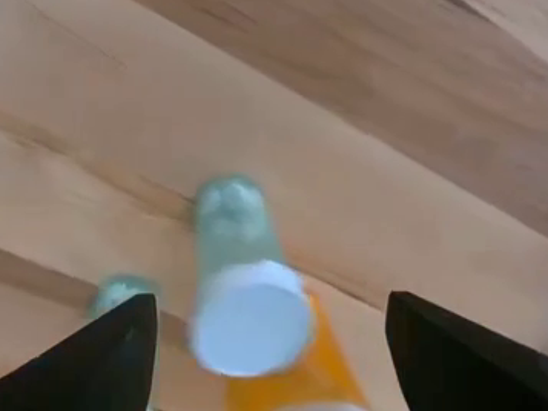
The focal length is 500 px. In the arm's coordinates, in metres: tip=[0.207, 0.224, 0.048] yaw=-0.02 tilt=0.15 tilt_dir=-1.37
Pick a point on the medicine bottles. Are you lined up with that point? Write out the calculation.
Medicine bottles: at (252, 312)
Spot straight below the gripper: (280, 310)
Offset right in the image: about -0.006 m
Offset up in the image: about 0.007 m
Image right, in the arm's axes = (cos(yaw), sin(yaw)) = (cos(-0.02), sin(-0.02)) = (1.000, -0.020)
Image up, in the arm's axes = (-sin(yaw), cos(yaw)) = (0.020, 1.000)
Move = offset right * image right + offset up * image up = -0.006 * (1.000, -0.020) + 0.007 * (0.020, 1.000) = (-0.006, 0.007) m
Target = tip + move = (0.207, 0.224) + (-0.006, 0.007) = (0.201, 0.231) m
Length of the move = sqrt((-0.006)^2 + 0.007^2) = 0.009 m
Lined up (within 0.02 m)? 0.009 < 0.02, so yes
